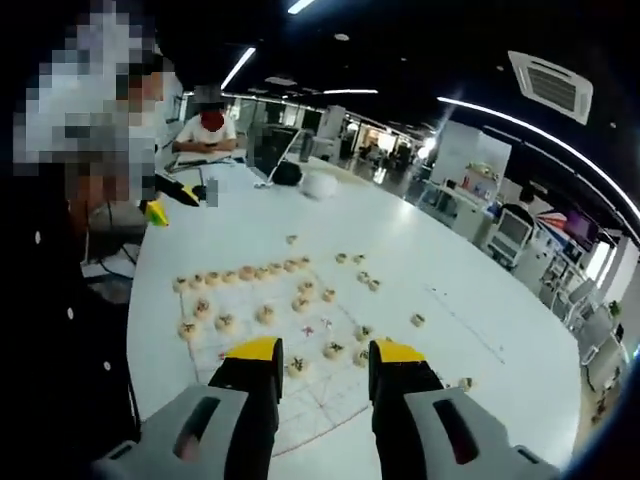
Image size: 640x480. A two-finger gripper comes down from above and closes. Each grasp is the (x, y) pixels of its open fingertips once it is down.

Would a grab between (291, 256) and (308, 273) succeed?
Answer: Yes

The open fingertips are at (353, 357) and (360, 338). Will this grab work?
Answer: No

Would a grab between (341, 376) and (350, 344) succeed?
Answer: No

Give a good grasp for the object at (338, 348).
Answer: [[319, 344], [347, 358]]

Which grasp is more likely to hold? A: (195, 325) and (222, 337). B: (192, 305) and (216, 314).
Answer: B

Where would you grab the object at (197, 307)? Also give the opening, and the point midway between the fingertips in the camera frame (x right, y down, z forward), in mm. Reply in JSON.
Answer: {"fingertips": [[191, 306], [216, 315]], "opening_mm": 44, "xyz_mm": [-175, 101, 255]}

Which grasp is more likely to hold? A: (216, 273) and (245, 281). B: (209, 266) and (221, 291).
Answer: B

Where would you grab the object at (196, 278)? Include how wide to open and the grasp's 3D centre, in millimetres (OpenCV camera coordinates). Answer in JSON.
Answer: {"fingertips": [[226, 267], [234, 288]], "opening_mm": 56, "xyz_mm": [-161, 61, 330]}

